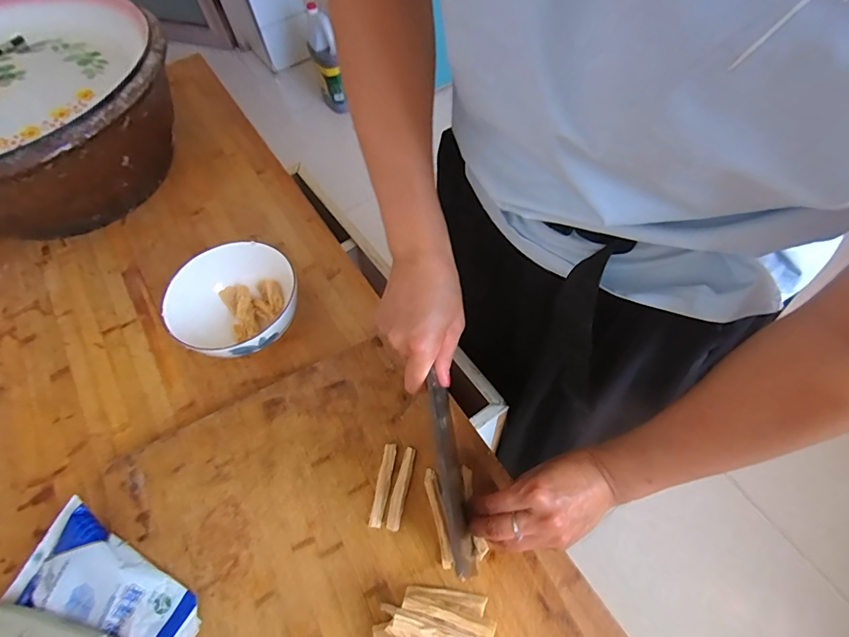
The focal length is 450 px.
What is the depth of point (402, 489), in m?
0.42
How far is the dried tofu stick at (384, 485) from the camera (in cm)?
42.4
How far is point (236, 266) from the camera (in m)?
0.48
